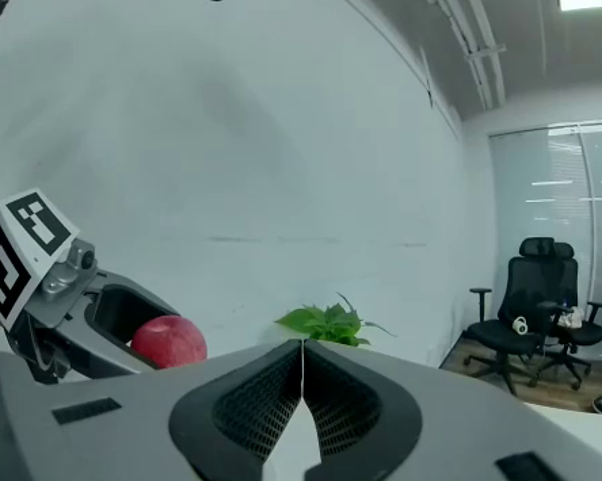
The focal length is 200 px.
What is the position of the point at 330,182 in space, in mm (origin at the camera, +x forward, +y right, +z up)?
(523, 76, 154)

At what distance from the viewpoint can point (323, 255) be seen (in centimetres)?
51.4

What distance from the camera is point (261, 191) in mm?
408

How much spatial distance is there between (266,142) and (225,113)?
0.10m

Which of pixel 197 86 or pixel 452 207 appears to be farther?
pixel 452 207

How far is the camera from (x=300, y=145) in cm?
46.3

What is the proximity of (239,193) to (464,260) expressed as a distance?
2.12m

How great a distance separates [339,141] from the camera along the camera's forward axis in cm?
54.6

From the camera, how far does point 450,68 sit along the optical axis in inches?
68.84

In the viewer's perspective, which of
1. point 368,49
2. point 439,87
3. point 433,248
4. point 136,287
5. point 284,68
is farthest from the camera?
point 439,87

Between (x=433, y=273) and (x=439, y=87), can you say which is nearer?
(x=433, y=273)

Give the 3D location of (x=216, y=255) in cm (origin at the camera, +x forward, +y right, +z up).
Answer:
(35.9, -15.4, -2.7)

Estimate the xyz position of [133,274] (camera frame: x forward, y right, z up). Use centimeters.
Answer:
(27.5, -26.6, -5.5)

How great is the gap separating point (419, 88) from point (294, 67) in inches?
41.96

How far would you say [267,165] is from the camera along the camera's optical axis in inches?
16.32

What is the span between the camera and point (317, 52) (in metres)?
0.49

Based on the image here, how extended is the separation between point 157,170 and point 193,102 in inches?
5.74

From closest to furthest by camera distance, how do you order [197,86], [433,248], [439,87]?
[197,86] < [433,248] < [439,87]

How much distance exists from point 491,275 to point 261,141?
2675 mm

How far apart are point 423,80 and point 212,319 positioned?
1722 millimetres

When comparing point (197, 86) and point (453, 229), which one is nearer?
point (197, 86)

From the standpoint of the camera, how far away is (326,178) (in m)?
0.52

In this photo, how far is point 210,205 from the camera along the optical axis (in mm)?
350
